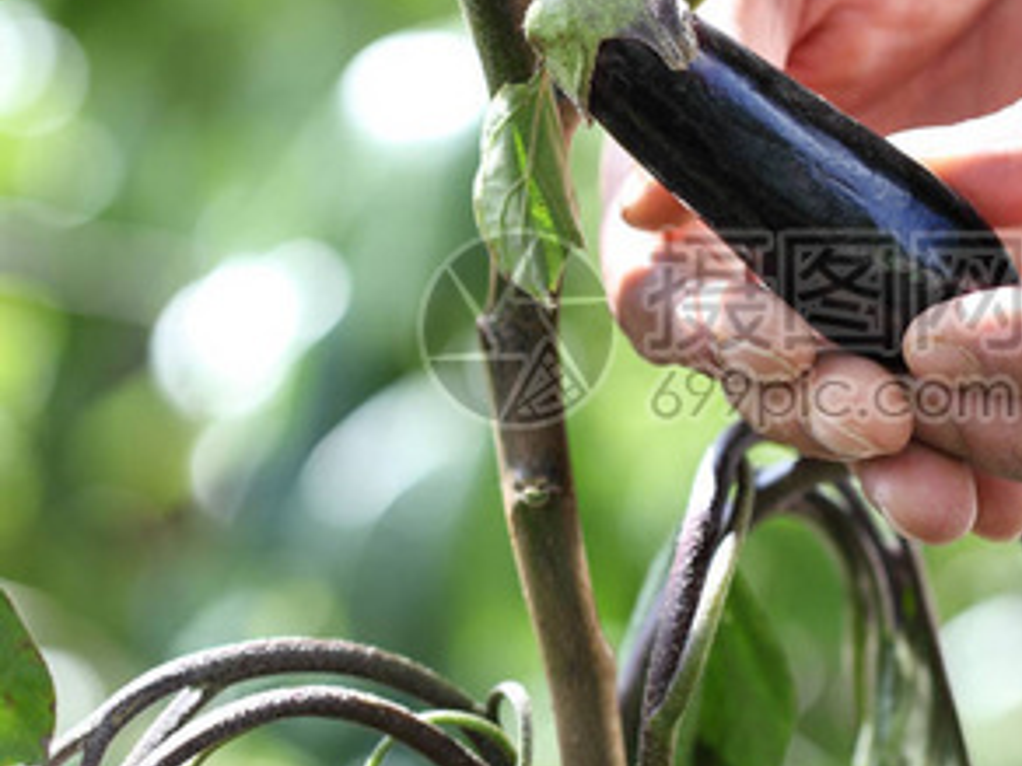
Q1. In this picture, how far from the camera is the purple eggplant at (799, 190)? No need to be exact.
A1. approximately 29 inches

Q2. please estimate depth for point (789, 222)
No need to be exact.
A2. approximately 29 inches

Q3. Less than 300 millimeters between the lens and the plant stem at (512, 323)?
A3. no

